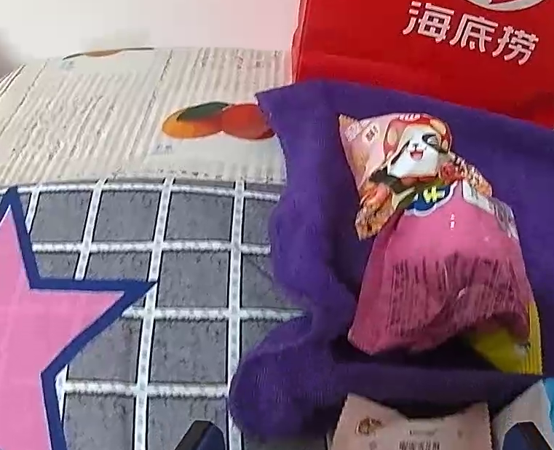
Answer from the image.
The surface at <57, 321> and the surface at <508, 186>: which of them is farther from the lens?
the surface at <508, 186>
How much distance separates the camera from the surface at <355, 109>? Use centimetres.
approximately 28.7 centimetres
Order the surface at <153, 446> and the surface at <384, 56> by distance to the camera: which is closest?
the surface at <153, 446>
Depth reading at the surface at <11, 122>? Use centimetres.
approximately 31.4 centimetres
